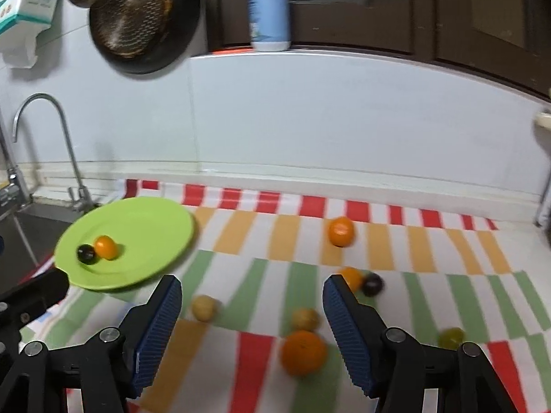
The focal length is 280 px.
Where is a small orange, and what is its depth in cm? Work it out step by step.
Location: (340, 231)
Edge pixels: (341, 216), (341, 246)
Apparent size = 246 − 216 = 30 px
True size ≈ 4.0 cm
Depth = focal length × true size / apparent size = 280 × 4.0 / 30 = 37.3 cm
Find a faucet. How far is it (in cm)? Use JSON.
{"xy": [82, 202], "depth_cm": 46.8}
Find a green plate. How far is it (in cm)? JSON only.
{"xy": [151, 231], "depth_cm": 40.7}
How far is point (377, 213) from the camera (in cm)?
42.5
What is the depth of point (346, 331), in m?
0.085
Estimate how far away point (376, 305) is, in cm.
27.7
